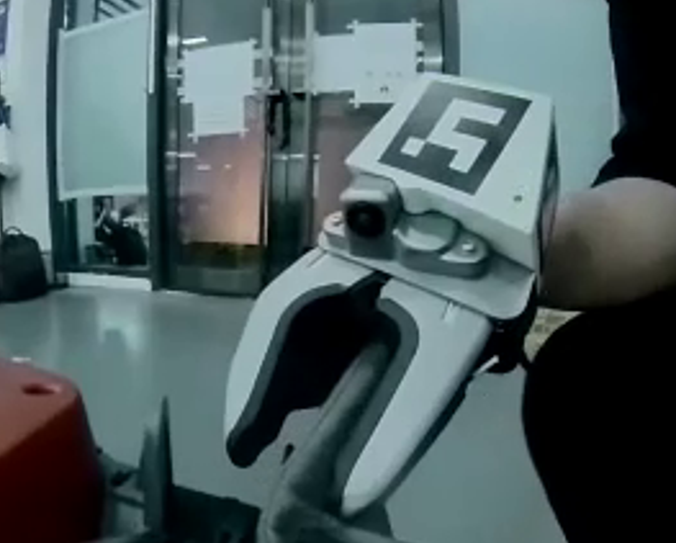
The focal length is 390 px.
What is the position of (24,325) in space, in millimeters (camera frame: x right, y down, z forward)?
(-1600, 230, 1575)

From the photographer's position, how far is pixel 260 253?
244.8 cm

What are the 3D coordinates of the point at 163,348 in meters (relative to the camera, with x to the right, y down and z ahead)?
(-0.741, 0.320, 1.522)

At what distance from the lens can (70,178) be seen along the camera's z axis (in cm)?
259.1

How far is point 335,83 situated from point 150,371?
1901 mm

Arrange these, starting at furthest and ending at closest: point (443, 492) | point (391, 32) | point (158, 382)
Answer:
1. point (391, 32)
2. point (158, 382)
3. point (443, 492)

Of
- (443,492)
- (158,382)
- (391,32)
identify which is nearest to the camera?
(443,492)

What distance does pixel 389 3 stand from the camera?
216.8 cm

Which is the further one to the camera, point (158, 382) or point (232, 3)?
point (232, 3)

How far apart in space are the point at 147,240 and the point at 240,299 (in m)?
0.88

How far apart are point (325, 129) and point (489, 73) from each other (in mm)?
996

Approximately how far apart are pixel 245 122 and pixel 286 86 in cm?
33.0

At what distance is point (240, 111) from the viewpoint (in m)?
2.35

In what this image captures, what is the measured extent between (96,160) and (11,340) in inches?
66.52

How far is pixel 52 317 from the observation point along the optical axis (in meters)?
1.75

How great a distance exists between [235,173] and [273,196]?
0.964ft

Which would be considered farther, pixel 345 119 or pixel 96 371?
pixel 345 119

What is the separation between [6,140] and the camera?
193.7cm

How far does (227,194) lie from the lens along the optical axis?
2439 millimetres

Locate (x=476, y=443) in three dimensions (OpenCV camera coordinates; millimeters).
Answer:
(429, 490, 1093)

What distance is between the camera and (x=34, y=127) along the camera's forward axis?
2330 mm

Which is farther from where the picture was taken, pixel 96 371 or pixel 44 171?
pixel 44 171

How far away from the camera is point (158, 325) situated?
71.46 inches
